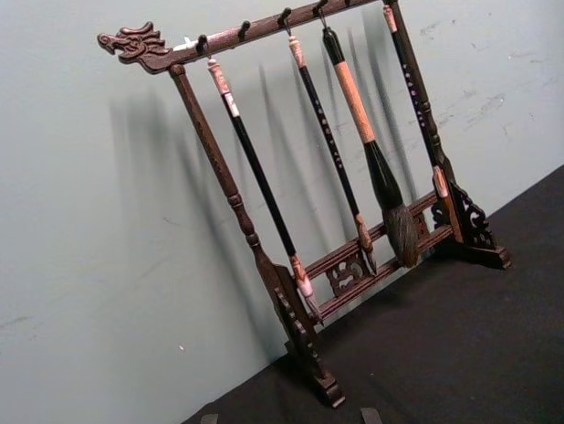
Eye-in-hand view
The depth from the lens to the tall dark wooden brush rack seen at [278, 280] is 31.6 cm.
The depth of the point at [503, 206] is 50.8 cm.
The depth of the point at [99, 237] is 34.5 cm.
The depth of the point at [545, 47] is 50.3 cm.
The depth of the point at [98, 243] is 34.6 cm.
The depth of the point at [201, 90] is 35.3 cm.
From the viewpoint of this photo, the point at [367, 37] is 40.3 cm away.
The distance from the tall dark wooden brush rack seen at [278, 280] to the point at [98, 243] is 18.0 cm.
